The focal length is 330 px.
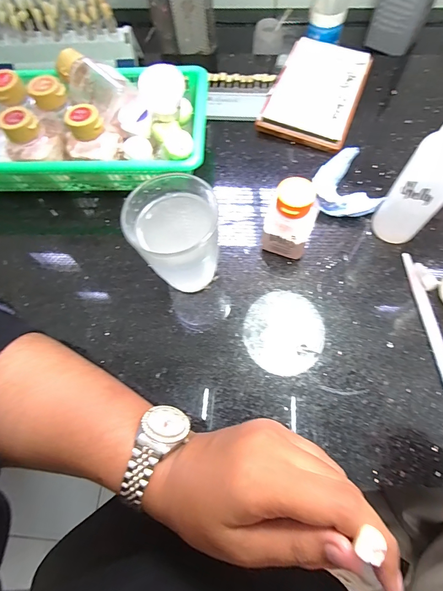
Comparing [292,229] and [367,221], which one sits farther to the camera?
[367,221]

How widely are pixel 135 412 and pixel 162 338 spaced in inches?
3.25

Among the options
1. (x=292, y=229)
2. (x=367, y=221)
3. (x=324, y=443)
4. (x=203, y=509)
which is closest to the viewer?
(x=203, y=509)

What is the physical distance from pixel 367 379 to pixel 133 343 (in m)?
0.198

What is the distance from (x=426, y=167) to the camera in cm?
22.8

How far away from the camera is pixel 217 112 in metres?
0.368

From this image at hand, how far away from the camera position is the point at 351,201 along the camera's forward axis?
1.012ft

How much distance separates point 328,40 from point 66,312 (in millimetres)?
438

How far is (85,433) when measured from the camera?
0.201m

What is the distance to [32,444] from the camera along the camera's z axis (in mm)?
207

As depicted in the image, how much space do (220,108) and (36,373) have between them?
0.328 meters

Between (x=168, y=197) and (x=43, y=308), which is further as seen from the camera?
(x=43, y=308)

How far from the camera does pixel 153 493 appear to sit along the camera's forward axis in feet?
0.622

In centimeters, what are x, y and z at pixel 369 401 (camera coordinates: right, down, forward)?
(11.7, 8.4, 25.9)

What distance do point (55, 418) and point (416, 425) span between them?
0.256m

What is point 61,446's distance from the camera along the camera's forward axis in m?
0.204

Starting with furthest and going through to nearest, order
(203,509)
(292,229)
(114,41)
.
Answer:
1. (114,41)
2. (292,229)
3. (203,509)

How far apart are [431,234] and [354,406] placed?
0.591 ft

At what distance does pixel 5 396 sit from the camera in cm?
20.8

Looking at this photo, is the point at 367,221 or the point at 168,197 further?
the point at 367,221

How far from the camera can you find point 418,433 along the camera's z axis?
9.77 inches

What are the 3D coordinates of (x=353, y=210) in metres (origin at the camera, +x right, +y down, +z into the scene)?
(0.127, -0.082, 0.309)

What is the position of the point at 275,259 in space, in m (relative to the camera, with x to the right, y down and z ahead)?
(0.051, -0.034, 0.308)
